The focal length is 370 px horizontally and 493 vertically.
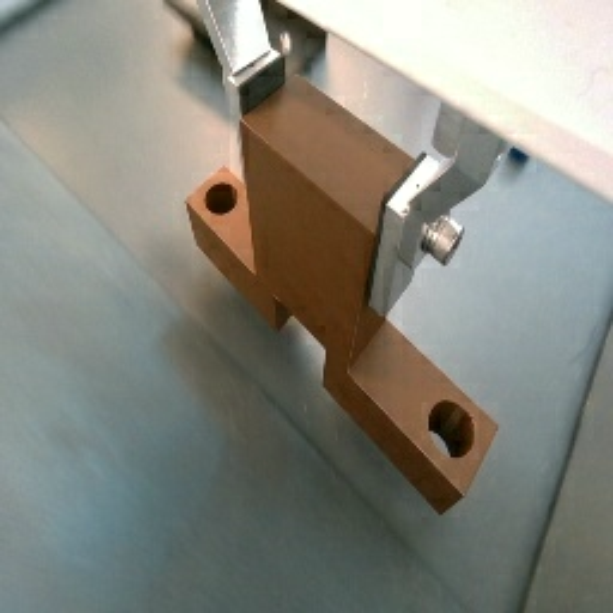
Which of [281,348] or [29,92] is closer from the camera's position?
[281,348]

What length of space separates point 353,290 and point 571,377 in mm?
171

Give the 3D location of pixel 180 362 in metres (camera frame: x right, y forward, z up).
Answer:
(-0.071, 0.222, -0.025)

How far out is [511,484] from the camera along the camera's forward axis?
0.649 ft

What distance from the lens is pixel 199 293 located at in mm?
246

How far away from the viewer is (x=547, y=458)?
203 millimetres

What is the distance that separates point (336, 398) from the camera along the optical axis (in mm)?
191

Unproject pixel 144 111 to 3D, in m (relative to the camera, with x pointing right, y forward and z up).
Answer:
(-0.132, 0.317, 0.125)

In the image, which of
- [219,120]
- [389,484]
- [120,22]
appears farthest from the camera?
[120,22]

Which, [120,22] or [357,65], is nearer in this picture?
[357,65]

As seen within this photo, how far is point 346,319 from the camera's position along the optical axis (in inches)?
5.80

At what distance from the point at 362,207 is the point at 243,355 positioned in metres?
0.13

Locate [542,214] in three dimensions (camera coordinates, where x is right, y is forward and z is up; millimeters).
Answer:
(176, 269, 50)

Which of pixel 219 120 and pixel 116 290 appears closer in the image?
pixel 116 290

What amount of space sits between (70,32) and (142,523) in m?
0.36

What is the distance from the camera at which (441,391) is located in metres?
0.17

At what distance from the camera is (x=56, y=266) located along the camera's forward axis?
0.24 meters

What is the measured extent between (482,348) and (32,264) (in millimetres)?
291

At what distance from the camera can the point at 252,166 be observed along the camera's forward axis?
0.467 feet

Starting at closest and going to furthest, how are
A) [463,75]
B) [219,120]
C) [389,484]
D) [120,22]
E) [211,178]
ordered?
[463,75] → [389,484] → [211,178] → [219,120] → [120,22]

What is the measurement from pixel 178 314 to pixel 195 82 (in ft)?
0.60

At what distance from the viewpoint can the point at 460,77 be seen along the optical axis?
6.9cm

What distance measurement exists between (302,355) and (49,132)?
26.0cm
